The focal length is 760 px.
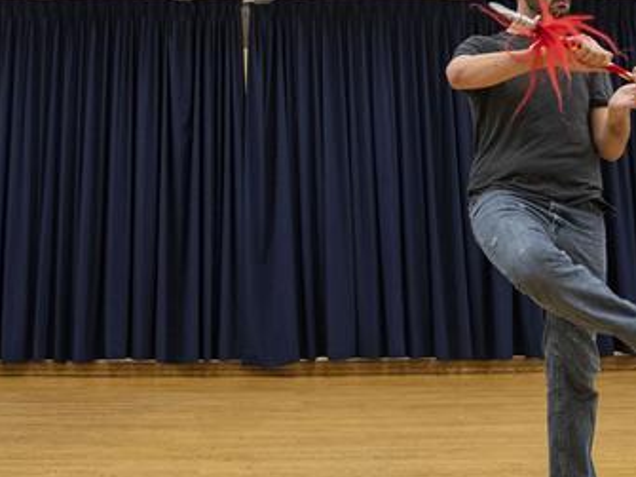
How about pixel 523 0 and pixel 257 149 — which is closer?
pixel 523 0

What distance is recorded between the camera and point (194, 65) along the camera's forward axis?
225 inches

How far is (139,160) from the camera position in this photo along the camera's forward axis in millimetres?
5573

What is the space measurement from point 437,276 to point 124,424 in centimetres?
274

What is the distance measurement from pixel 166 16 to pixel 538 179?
14.6 ft

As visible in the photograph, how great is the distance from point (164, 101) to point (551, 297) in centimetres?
446

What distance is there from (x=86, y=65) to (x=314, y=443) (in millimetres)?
3620

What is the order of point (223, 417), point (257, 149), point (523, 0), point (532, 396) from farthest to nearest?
point (257, 149) → point (532, 396) → point (223, 417) → point (523, 0)

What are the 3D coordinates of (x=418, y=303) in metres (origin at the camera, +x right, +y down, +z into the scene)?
(0.70, 0.43, 5.70)

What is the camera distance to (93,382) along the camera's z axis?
5.08 metres

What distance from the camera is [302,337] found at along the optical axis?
5.66 metres

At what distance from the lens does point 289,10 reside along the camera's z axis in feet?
19.2

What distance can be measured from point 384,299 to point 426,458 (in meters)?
2.62

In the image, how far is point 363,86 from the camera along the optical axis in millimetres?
5826

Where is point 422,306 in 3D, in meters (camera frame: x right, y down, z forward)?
(0.72, 0.46, 5.72)

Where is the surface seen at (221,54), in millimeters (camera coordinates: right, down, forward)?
(-769, -1450, 5748)

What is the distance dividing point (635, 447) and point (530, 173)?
6.10 feet

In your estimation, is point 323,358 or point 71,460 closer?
point 71,460

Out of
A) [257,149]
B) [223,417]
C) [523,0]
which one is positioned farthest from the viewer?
[257,149]

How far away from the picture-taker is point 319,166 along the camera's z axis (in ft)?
19.0

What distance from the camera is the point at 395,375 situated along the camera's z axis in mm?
5592

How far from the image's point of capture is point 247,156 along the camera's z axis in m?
5.70

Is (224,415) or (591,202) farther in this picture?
(224,415)
